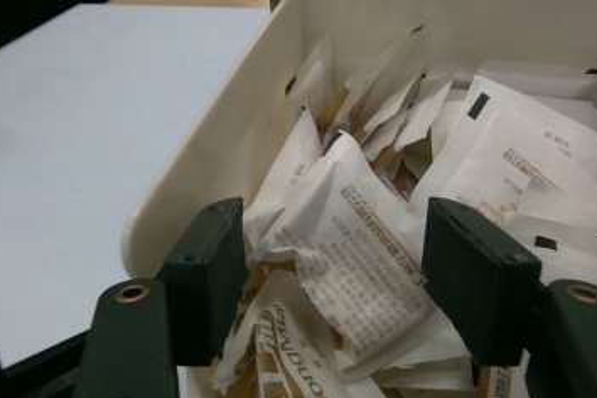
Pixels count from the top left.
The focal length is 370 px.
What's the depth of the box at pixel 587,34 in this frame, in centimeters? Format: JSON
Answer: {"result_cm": 13.0}
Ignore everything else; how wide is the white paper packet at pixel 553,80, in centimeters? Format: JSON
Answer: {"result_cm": 1.1}
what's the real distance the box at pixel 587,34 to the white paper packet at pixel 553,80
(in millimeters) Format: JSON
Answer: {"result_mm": 17}
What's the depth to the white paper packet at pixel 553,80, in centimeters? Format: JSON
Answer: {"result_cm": 14.0}
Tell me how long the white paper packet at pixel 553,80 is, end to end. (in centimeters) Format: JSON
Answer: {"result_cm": 4.4}
